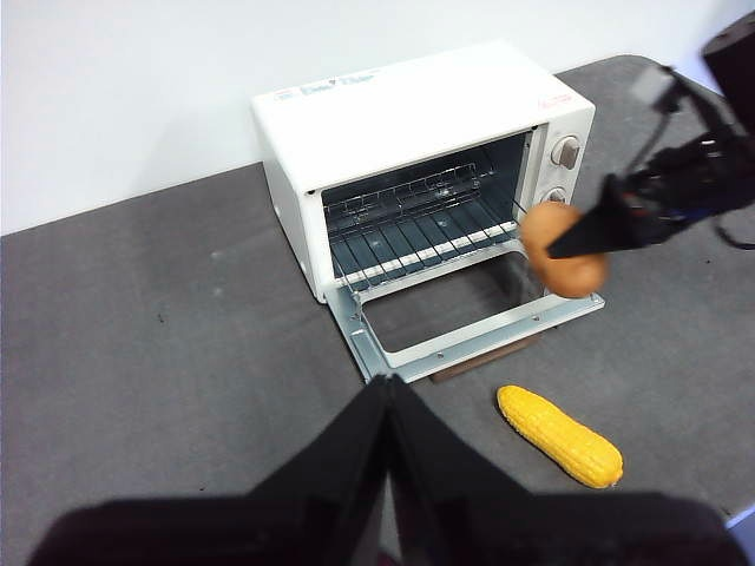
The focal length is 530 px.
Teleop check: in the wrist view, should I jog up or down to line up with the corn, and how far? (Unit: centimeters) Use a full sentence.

The end-effector-frame vertical offset from the gripper line to the corn comes out to 25.1 centimeters down.

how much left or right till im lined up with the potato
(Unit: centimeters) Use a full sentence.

I need to move sideways to line up with the potato, and the move is 16.8 centimeters to the right.

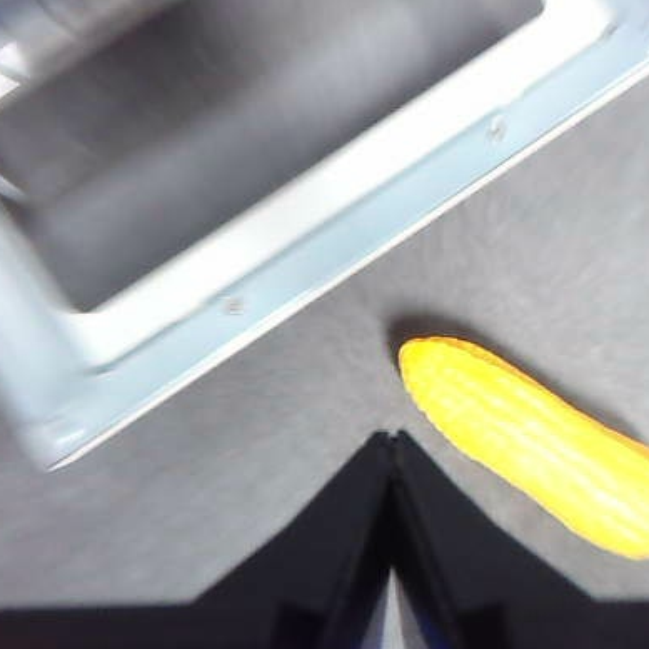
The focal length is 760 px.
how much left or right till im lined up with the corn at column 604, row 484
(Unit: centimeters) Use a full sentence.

I need to move sideways to line up with the corn, and the move is 8.4 centimeters to the right.

